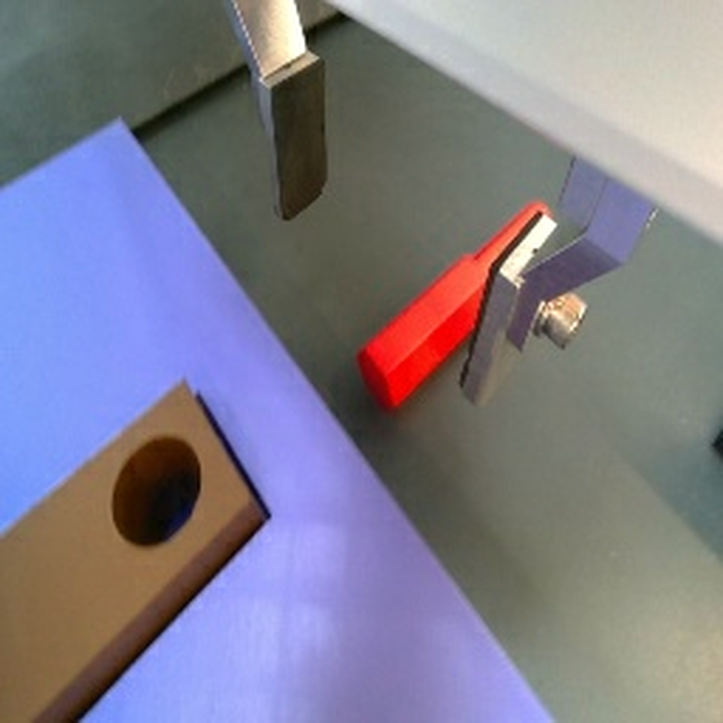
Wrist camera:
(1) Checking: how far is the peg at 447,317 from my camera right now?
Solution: 16.8 centimetres.
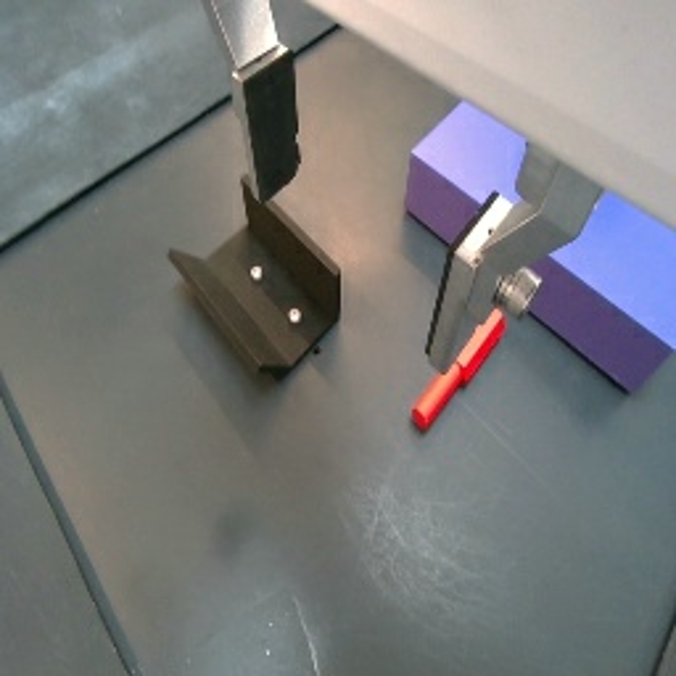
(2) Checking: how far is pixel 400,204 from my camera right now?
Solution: 41.7 centimetres.
